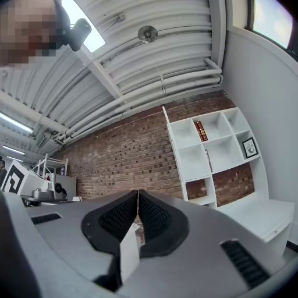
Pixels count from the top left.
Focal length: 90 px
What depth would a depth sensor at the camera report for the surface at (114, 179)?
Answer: 1.35m
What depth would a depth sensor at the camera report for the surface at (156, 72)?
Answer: 1.25m
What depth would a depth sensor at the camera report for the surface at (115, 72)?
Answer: 1.13m
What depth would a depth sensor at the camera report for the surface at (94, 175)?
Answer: 1.49m
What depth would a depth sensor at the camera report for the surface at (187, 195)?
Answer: 1.01m
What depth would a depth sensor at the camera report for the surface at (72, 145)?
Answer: 2.07m
